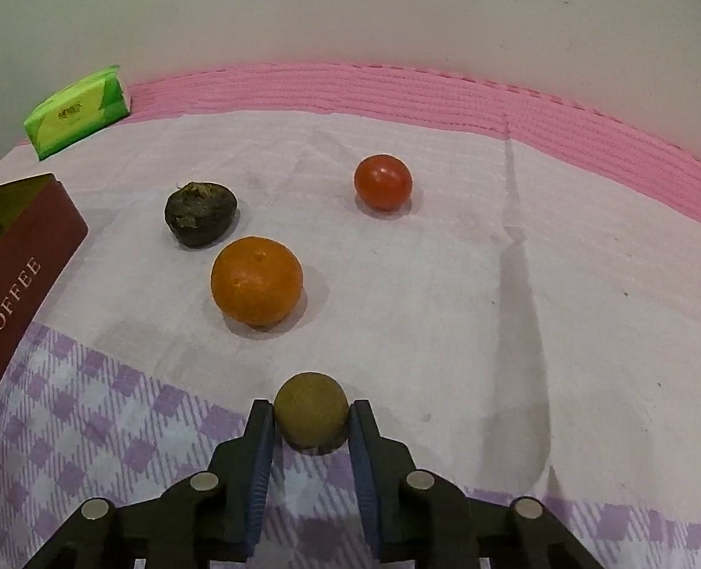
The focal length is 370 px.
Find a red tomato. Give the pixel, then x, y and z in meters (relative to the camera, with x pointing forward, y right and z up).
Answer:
[382, 182], at (0.183, 0.017, 0.053)

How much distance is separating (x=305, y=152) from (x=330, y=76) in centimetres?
16.9

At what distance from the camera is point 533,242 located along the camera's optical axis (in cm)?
18.1

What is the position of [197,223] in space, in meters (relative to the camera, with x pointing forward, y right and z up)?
(0.176, -0.078, 0.033)

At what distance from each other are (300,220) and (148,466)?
0.469 ft

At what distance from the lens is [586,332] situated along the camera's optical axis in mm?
144

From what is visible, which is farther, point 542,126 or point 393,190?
point 542,126

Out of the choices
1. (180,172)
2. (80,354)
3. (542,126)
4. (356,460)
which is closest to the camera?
(356,460)

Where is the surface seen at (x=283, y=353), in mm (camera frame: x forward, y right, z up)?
(144, -27, -28)

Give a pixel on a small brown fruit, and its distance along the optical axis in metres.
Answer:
(310, 411), 0.106 metres

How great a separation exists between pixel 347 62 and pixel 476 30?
15.6 cm

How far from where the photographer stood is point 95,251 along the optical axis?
19.1 cm

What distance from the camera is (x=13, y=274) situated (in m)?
0.143

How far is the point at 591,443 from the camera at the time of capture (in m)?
0.106

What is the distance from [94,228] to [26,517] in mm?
191

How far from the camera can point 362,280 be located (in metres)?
0.168

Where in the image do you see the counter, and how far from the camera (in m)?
[431, 283], 0.166 m

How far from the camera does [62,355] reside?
0.141 meters

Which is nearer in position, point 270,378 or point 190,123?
point 270,378

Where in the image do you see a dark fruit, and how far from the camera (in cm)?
(201, 212), 17.6 cm

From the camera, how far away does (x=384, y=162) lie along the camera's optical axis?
18.5cm
